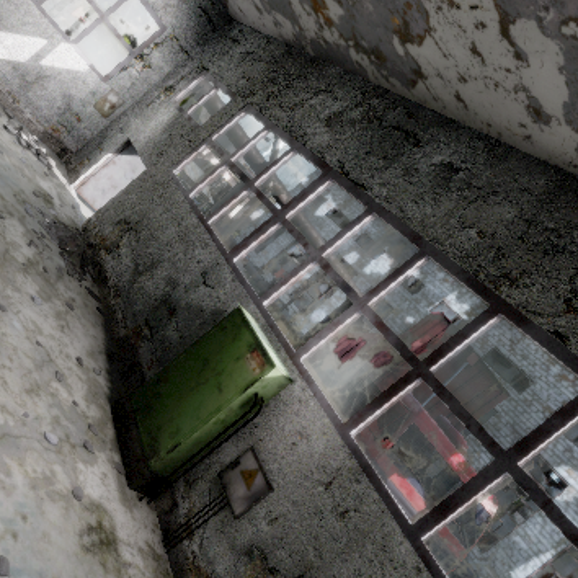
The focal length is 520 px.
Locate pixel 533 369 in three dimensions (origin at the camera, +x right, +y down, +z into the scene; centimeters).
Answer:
(1284, 414, 2974)

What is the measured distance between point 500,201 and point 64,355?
651 cm

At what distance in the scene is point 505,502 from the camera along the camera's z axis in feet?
148

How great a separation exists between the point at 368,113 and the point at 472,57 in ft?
9.84

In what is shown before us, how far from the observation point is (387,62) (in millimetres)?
8779

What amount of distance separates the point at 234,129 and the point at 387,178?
11.5 m

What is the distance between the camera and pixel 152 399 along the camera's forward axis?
7.52 metres

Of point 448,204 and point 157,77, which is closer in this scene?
point 448,204

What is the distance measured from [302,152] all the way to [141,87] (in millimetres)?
8171

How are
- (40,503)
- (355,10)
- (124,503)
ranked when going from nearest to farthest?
1. (40,503)
2. (124,503)
3. (355,10)

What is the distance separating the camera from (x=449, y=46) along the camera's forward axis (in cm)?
688

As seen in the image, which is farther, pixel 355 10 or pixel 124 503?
pixel 355 10

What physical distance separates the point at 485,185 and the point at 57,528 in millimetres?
6641

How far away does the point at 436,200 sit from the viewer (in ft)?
25.1

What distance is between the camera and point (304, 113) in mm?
10523

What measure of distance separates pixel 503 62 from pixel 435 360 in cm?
360

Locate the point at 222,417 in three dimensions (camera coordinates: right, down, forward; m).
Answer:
(-0.89, 1.63, 6.90)

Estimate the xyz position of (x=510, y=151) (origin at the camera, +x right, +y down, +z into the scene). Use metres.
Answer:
(3.06, -1.97, 7.49)

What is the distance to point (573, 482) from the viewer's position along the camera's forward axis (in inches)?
1036

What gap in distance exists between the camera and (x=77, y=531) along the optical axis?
215 inches

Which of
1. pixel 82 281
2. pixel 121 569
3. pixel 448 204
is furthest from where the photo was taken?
pixel 82 281

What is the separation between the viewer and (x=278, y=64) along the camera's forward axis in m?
12.2

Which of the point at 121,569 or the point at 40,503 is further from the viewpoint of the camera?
the point at 121,569
